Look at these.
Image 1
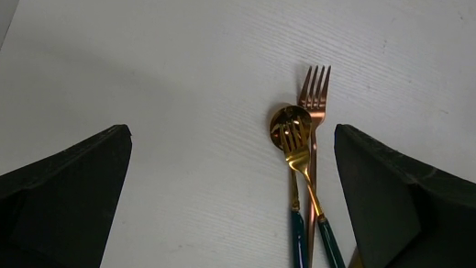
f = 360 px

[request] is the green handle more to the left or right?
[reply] Right
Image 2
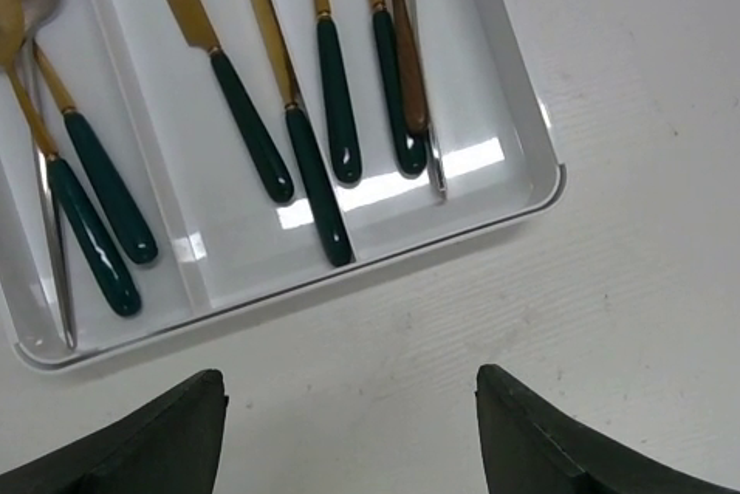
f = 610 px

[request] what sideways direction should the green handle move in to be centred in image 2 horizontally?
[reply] Right
